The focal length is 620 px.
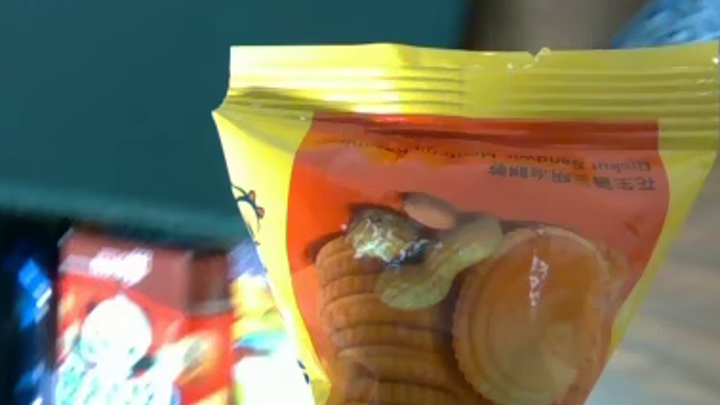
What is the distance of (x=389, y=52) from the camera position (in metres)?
0.083

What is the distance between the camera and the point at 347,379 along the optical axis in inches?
2.77

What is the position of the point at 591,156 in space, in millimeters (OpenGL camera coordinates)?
(28, 5, -71)

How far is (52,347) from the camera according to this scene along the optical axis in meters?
0.278

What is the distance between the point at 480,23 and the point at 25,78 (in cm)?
16.8

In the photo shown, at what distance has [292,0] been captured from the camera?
8.48 inches

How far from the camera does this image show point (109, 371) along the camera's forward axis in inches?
9.85

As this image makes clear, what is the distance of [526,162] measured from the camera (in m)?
0.072

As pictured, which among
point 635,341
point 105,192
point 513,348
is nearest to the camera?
point 513,348

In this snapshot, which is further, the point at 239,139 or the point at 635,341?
the point at 635,341

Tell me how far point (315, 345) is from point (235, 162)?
2.5 centimetres

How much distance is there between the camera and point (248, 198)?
0.079 m

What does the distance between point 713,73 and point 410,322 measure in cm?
4.8

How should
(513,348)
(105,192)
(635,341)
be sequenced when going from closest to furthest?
(513,348), (105,192), (635,341)

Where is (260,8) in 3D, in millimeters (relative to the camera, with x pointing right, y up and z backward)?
(-33, 66, -217)

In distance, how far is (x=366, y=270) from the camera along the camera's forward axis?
0.071m

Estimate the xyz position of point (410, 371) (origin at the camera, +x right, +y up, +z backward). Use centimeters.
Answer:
(0.6, -1.9, -6.7)

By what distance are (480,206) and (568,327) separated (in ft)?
0.055

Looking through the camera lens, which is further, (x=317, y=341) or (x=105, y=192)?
(x=105, y=192)

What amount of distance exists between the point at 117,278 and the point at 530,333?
0.700 ft

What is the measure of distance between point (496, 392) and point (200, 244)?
0.623 ft

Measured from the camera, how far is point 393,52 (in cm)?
8.3

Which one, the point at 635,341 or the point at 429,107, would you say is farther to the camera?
the point at 635,341
